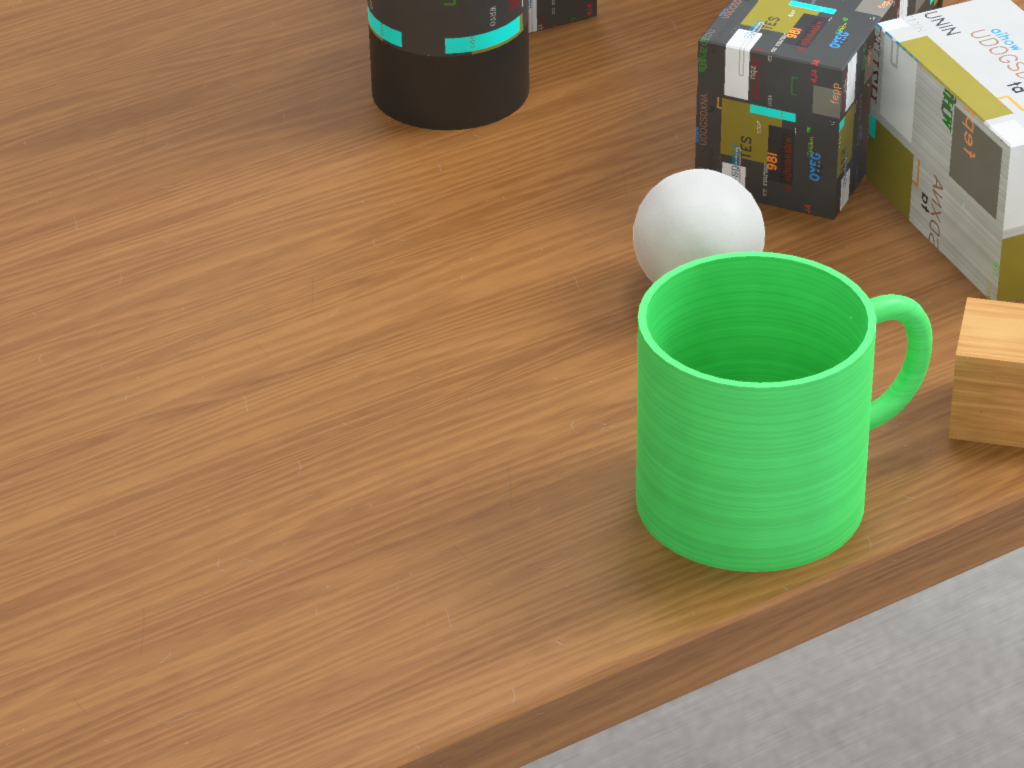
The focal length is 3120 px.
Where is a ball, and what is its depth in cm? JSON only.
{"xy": [695, 221], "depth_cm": 131.4}
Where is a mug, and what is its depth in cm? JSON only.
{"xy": [769, 440], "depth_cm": 116.5}
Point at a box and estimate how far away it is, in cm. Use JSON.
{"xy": [791, 97], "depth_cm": 137.5}
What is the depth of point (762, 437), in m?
1.16
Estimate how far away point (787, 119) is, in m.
1.38
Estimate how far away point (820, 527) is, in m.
1.20
